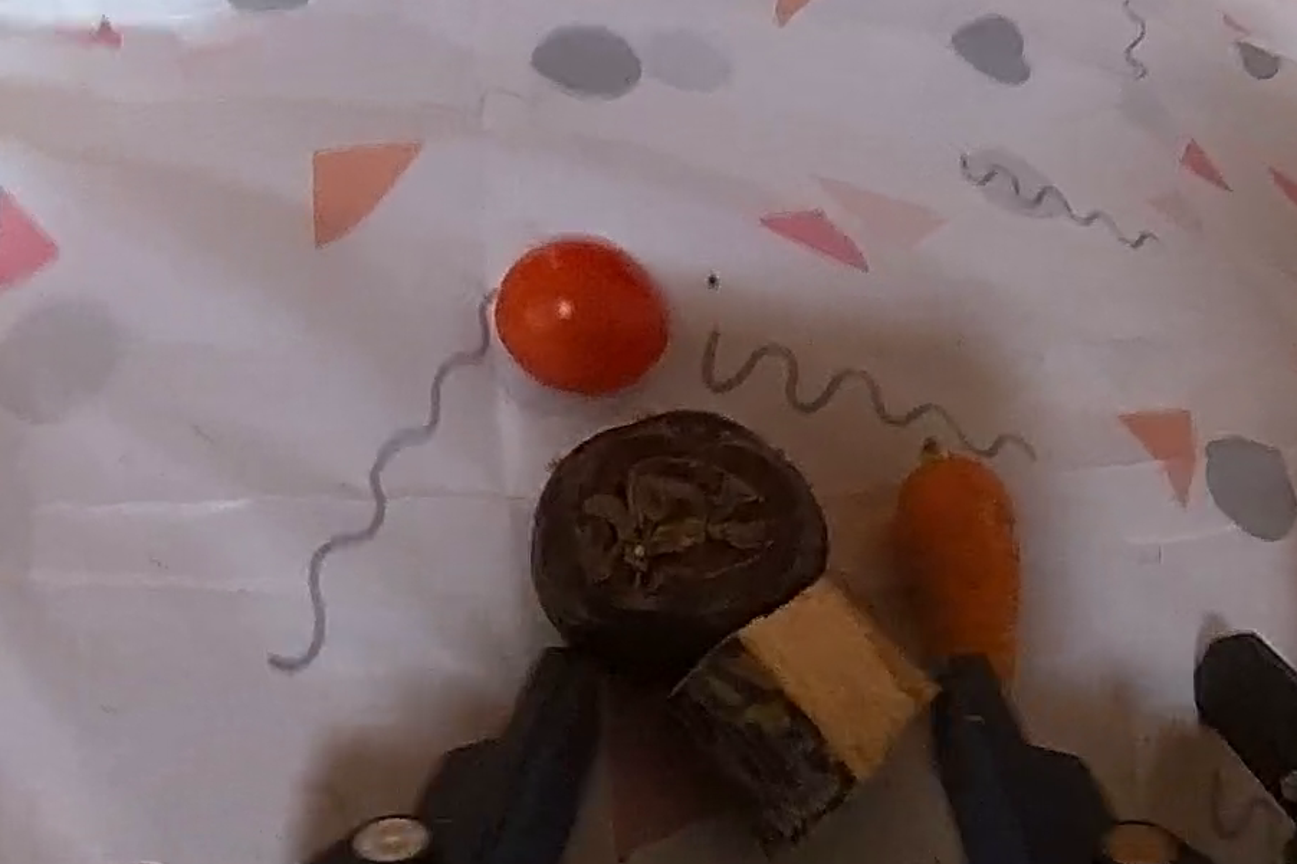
Counting pixel columns from the left edge, does the dark round beet sit in a lower-numbered column than the orange carrot? -> yes
When swapping the dark round beet and the orange carrot, which object travels toward the left of the frame: the dark round beet or the orange carrot? -> the orange carrot
